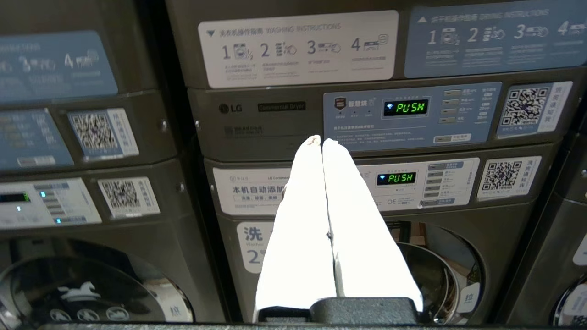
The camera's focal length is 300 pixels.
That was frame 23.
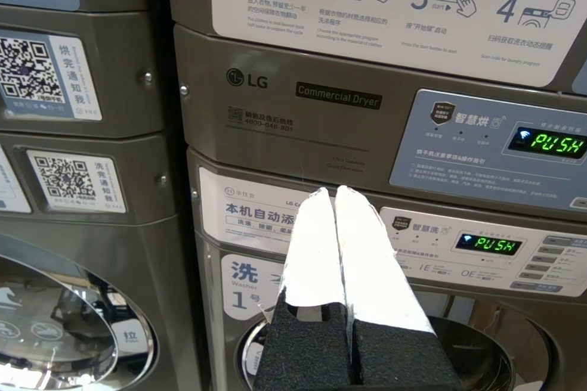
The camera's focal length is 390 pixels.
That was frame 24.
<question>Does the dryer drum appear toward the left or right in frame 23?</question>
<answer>left</answer>
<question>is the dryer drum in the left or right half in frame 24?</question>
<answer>left</answer>
